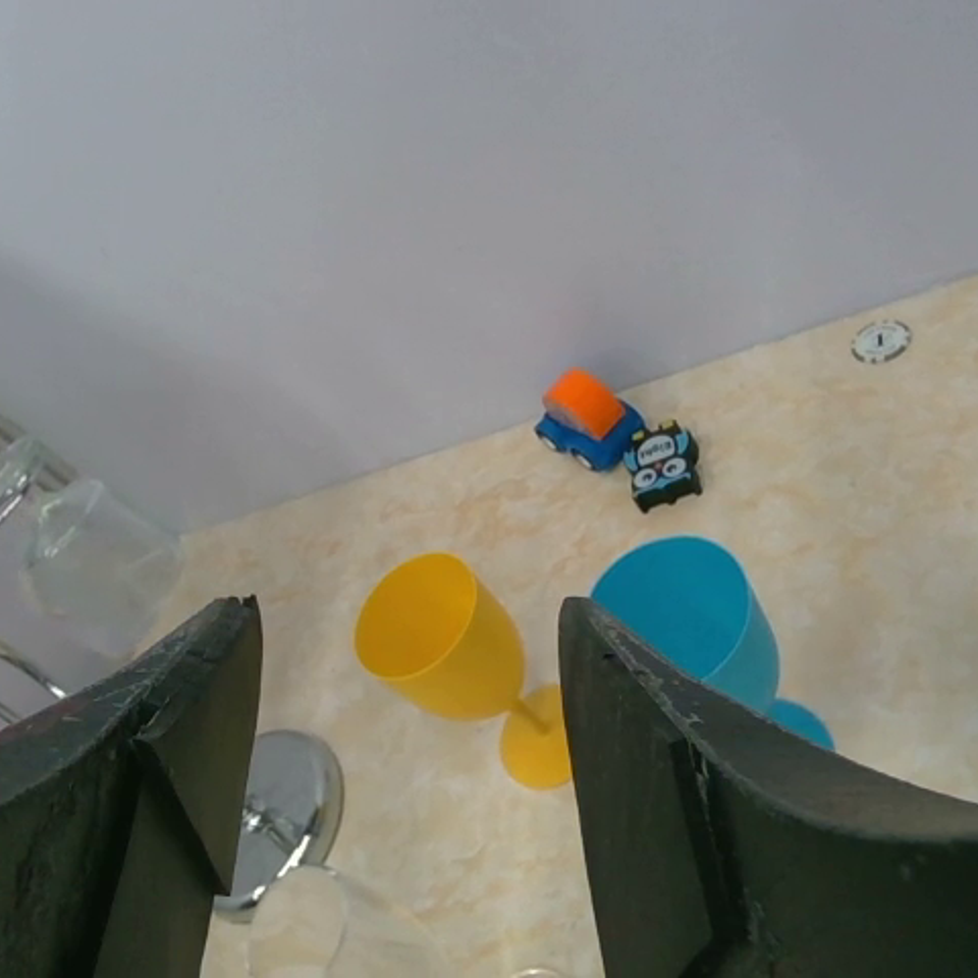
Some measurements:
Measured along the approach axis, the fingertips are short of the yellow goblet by 6.0 inches.
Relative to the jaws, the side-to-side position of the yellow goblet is 0.8 inches right.
